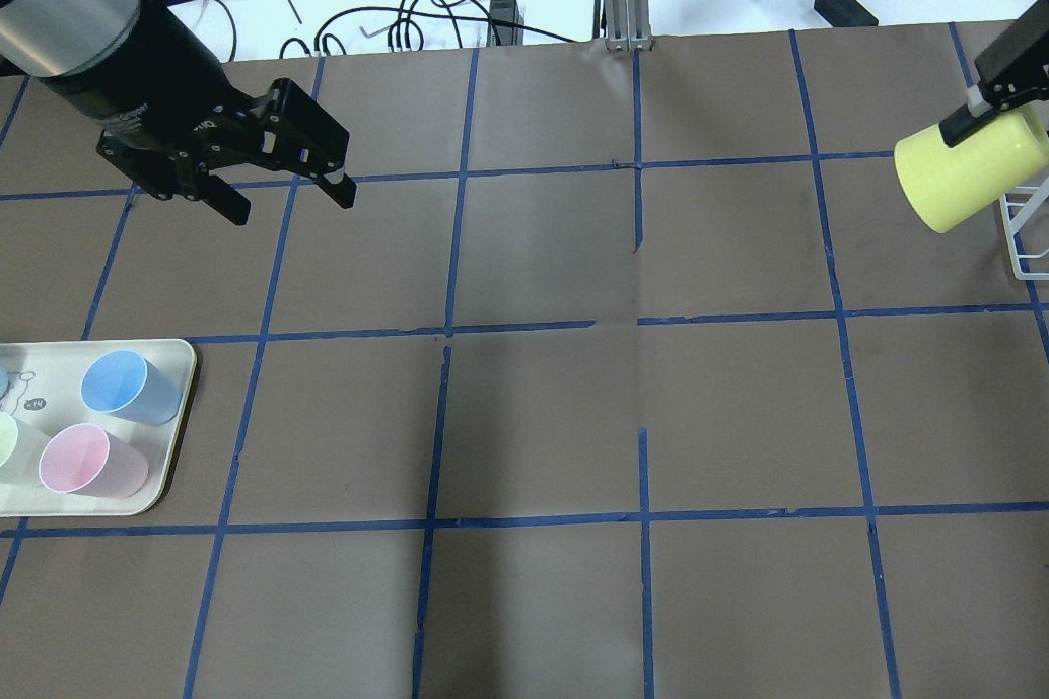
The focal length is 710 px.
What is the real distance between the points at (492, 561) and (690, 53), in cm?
76.2
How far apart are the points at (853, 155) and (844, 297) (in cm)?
21.9
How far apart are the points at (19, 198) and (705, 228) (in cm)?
99.0
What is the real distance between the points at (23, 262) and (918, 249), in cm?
120.9
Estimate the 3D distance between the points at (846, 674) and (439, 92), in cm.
92.4
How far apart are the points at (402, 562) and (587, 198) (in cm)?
51.0
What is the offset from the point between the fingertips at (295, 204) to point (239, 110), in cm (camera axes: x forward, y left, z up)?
-9.7, -1.2, 3.9
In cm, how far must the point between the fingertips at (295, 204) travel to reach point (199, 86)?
13.2
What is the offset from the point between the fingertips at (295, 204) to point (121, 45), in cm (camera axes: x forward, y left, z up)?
-16.0, 1.6, 5.3
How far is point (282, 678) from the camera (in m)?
0.74
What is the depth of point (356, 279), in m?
0.94
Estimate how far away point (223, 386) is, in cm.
87.9
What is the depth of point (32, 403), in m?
0.88
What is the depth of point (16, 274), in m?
0.96
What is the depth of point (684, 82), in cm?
103.8
